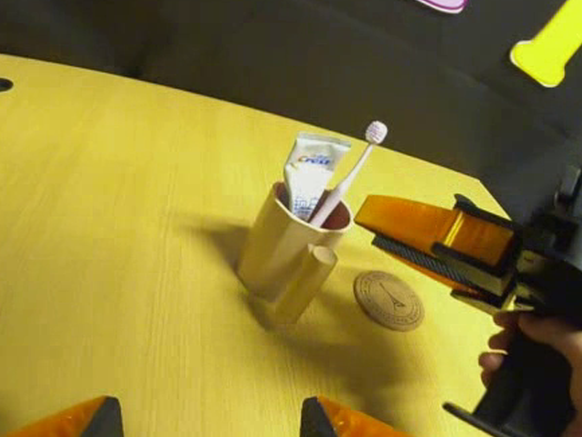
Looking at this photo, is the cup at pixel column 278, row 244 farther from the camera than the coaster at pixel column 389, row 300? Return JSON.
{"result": false}
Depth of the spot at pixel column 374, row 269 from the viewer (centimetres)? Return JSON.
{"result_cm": 49.1}
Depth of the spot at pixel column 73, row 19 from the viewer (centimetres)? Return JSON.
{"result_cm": 53.1}
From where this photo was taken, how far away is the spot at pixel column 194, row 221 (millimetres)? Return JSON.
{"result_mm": 435}
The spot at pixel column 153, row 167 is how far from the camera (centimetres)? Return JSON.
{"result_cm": 48.1}
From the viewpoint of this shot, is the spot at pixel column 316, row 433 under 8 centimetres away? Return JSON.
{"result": false}
